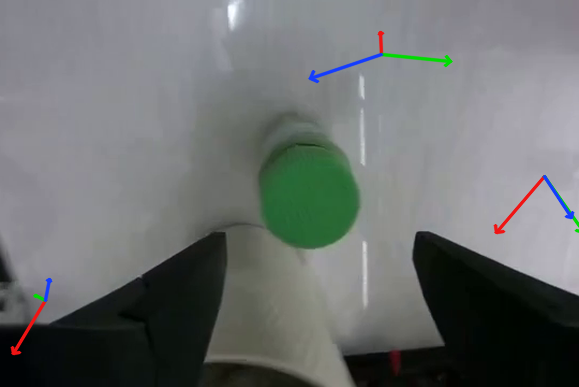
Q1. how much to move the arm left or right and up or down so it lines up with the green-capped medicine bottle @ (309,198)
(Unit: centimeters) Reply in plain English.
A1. To face the green-capped medicine bottle @ (309,198) head-on, the hand should translate 0.5 centimetres to the left and 0.2 centimetres up.

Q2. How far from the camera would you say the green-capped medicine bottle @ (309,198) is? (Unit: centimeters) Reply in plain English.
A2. The camera is separated from the green-capped medicine bottle @ (309,198) by 14.7 centimetres.

